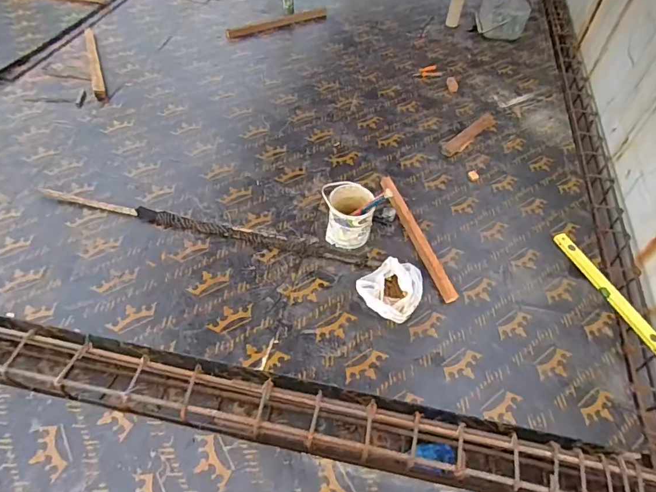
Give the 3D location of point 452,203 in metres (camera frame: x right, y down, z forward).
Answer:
(0.588, -0.198, 1.925)

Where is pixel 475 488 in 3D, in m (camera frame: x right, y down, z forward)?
(0.447, 0.728, 1.236)

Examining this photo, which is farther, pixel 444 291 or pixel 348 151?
pixel 348 151

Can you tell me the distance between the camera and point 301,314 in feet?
5.040

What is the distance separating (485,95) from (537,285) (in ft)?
4.667

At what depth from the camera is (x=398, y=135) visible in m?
2.233

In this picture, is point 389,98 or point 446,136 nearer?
point 446,136

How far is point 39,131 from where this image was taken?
7.191 feet

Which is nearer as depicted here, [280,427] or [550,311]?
[280,427]

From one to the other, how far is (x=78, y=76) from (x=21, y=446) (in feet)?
6.613

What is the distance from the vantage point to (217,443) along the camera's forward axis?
49.95 inches

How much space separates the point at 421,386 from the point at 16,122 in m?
2.337

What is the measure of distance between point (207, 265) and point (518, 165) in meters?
1.625

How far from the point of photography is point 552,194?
1.996m

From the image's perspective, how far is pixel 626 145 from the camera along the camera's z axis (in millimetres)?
2149

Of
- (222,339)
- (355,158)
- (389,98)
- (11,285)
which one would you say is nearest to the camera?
(222,339)

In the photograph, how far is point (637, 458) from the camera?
4.089 feet

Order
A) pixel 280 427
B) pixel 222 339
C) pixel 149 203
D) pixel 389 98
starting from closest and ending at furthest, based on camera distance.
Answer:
pixel 280 427, pixel 222 339, pixel 149 203, pixel 389 98

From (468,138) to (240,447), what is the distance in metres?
1.842

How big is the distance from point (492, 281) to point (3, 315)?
178.3cm

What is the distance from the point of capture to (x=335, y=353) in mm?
1437

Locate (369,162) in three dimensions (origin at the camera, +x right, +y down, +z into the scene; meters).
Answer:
(0.214, -0.424, 2.092)

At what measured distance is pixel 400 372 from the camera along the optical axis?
1.401m
